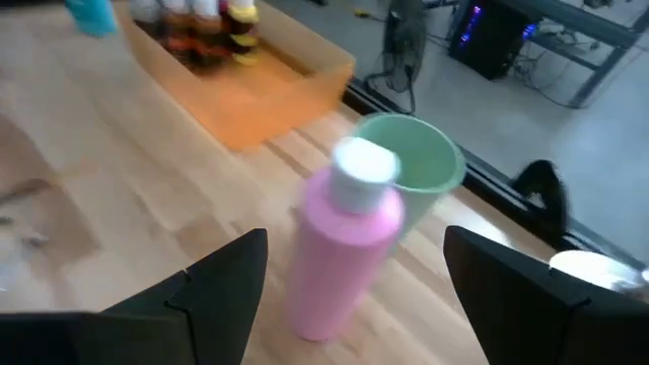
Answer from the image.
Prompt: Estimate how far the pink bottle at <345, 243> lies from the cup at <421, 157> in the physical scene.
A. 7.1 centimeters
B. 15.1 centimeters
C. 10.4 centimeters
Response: B.

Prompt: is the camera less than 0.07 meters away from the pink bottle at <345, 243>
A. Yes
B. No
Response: B.

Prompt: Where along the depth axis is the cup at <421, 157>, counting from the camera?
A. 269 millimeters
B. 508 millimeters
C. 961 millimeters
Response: A.

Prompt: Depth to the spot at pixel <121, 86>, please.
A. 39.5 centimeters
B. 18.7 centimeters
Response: A.

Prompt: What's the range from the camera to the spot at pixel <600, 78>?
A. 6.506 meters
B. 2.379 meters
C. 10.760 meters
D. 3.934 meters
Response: B.

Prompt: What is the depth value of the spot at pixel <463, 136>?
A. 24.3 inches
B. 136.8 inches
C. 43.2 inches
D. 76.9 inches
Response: D.

